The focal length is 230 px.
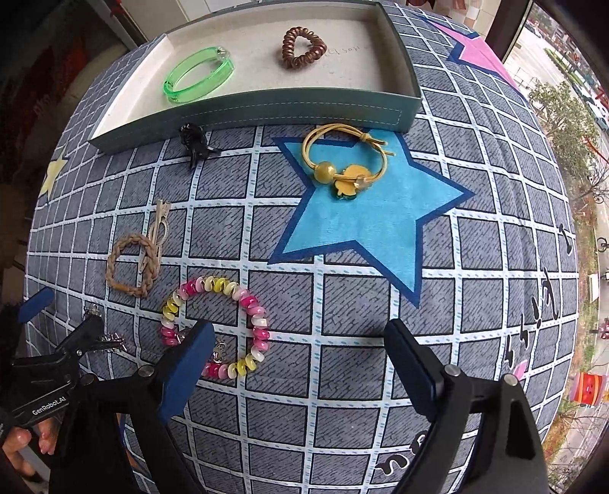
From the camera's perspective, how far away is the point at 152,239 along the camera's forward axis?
0.146 meters

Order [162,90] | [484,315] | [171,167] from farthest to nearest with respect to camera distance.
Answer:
[162,90] > [171,167] > [484,315]

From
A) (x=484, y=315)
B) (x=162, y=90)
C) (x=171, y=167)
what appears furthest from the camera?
(x=162, y=90)

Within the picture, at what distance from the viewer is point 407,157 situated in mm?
132

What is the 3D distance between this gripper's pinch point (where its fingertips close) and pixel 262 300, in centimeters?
2.5

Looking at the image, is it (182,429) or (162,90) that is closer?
(182,429)

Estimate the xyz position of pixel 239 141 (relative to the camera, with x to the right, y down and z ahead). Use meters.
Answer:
(-0.042, -0.084, 0.149)

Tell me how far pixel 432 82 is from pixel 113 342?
0.352 m

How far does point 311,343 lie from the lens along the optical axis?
0.405ft

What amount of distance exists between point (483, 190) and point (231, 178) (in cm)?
17.6

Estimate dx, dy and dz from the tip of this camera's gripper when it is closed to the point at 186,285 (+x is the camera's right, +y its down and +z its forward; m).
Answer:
(-0.070, -0.021, 0.003)

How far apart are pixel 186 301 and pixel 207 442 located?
10.7 cm

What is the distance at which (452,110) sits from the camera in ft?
0.434

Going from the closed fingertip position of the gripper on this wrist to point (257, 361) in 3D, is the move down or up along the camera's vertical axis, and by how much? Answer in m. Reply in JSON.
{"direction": "down", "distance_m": 0.023}

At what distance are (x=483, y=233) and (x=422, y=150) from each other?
70mm

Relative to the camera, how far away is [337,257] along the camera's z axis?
0.128 meters

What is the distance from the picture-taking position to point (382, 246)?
12.7 cm

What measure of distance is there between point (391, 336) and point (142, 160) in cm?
22.9

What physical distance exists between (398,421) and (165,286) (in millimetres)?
175

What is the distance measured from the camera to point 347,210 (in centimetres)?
13.2

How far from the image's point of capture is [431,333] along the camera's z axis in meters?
0.116

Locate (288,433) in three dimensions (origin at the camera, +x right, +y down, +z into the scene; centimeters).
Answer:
(-0.6, 10.9, 11.7)

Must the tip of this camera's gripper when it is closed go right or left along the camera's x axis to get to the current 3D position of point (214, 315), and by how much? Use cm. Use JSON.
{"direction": "left", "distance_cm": 5.2}

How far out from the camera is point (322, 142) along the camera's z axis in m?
0.140

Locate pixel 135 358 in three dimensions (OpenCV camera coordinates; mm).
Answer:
(-124, 75, 135)

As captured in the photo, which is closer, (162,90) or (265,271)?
(265,271)
